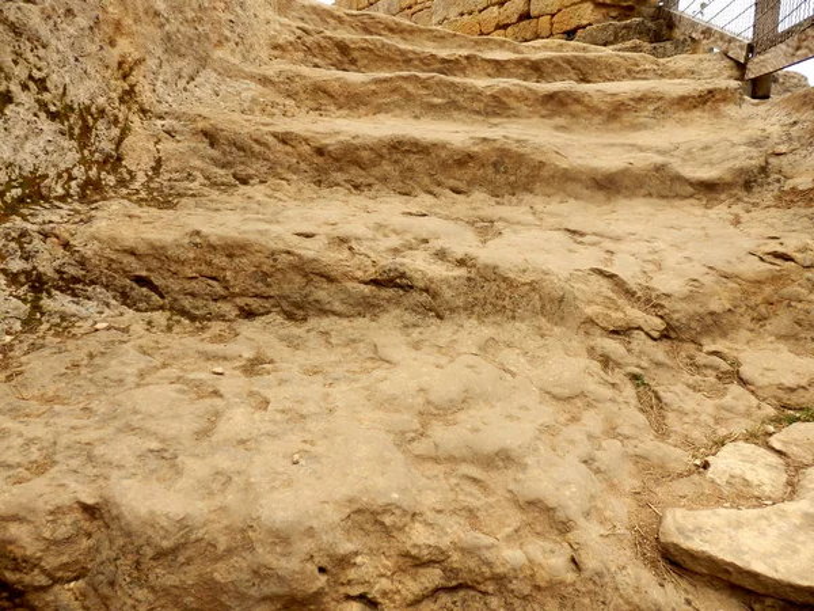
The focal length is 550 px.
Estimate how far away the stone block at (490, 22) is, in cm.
780.9
